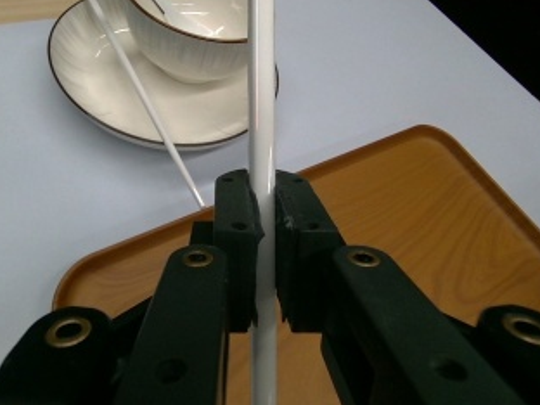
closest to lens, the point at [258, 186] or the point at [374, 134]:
the point at [258, 186]
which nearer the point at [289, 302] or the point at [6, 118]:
the point at [289, 302]
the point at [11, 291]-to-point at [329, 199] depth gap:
11.0 cm
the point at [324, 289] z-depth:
8.1 cm
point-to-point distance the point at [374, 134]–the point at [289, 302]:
31.9 cm
